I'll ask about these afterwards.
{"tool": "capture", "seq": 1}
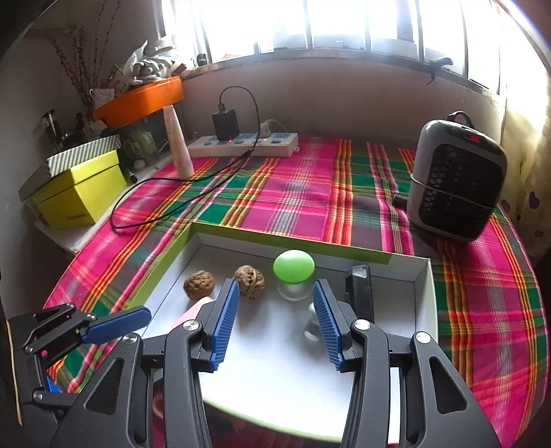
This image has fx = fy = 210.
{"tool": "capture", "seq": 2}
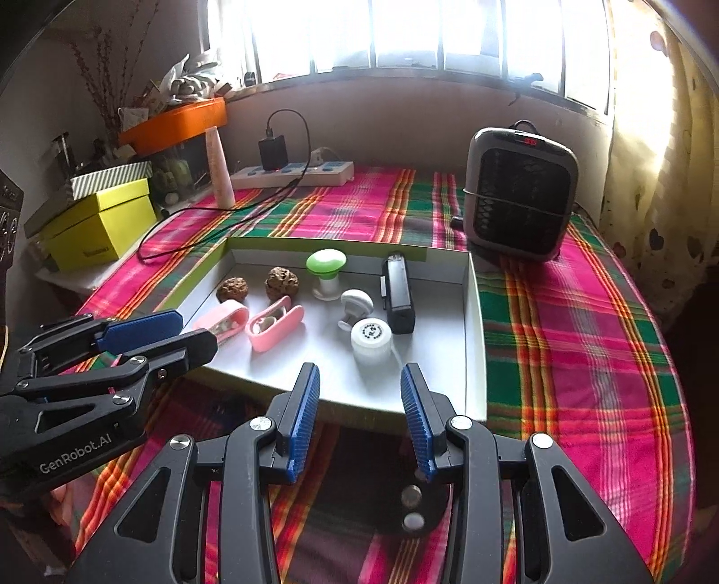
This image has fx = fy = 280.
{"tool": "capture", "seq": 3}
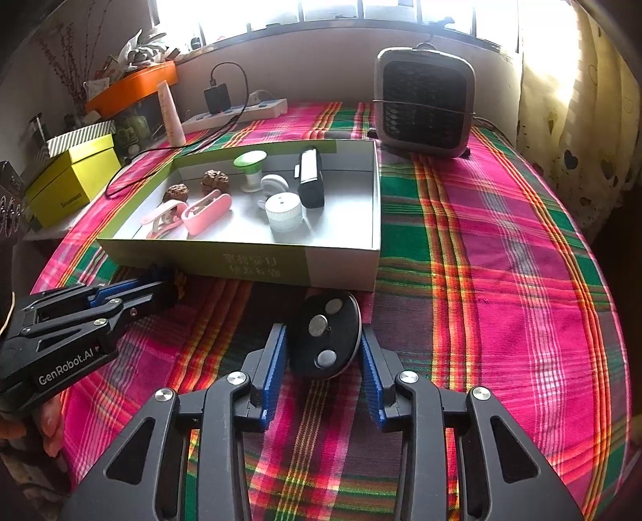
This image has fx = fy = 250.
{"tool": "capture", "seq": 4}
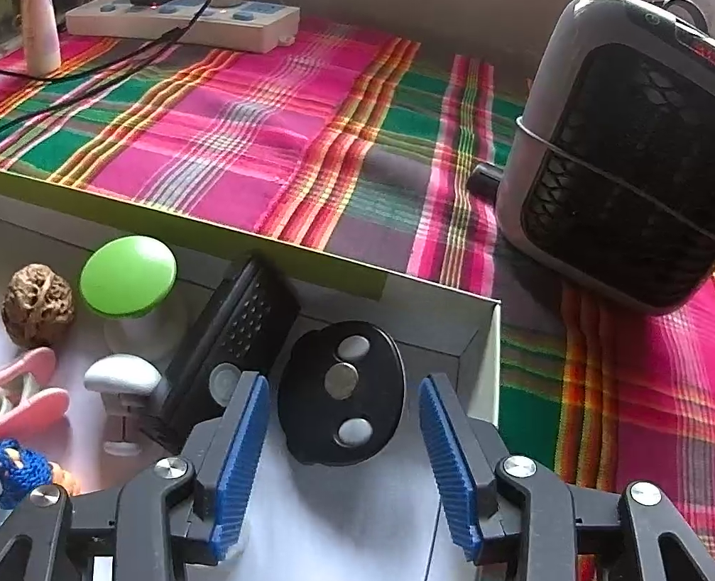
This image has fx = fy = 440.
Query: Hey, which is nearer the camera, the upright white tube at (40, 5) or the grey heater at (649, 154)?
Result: The grey heater
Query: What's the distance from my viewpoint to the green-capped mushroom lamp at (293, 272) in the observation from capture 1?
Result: Around 162 mm
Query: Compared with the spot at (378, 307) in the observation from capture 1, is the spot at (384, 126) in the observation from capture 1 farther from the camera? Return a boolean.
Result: True
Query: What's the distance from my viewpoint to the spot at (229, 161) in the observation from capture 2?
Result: Around 602 mm
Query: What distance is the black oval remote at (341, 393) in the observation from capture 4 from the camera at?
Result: Around 120 mm
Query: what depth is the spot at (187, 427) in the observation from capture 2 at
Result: Around 149 mm
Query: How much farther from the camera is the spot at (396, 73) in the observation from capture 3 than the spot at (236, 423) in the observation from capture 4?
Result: 99 mm
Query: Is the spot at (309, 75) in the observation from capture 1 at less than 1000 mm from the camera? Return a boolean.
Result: True
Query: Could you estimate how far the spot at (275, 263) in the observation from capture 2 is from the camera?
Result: Around 268 mm
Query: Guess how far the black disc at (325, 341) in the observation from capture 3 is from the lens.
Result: Around 106 mm
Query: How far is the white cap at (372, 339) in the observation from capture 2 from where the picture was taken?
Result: Around 174 mm
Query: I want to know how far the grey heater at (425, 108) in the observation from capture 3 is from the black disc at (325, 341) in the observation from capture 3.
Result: Around 254 mm
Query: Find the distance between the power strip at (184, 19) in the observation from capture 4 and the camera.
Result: Around 303 mm
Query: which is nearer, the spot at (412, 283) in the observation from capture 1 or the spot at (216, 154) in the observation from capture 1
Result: The spot at (412, 283) in the observation from capture 1
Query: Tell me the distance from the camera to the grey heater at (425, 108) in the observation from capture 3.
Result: Around 207 mm
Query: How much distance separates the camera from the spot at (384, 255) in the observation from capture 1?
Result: Around 158 mm
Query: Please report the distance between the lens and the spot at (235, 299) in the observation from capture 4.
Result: Around 127 mm
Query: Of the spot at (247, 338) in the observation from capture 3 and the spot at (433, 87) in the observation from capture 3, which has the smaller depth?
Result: The spot at (247, 338) in the observation from capture 3
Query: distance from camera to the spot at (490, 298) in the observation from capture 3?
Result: Around 130 mm
